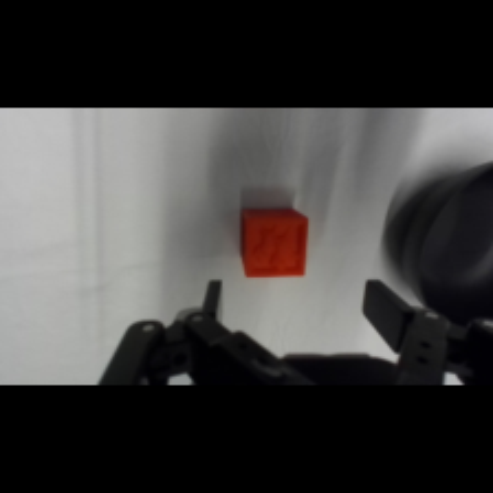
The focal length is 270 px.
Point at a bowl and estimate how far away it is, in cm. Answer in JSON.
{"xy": [445, 236], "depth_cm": 29.1}
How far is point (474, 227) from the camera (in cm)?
29.1
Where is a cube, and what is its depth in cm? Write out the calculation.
Pixel: (274, 243)
Opposite edges: (243, 243), (307, 243)
Size in the image = 307 - 243 = 64 px
Real size ≈ 5.6 cm
Distance from the camera = focal length · real size / size in the image = 270 · 5.6 / 64 = 23.6 cm
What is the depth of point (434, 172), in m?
0.28
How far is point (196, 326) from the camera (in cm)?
10.2
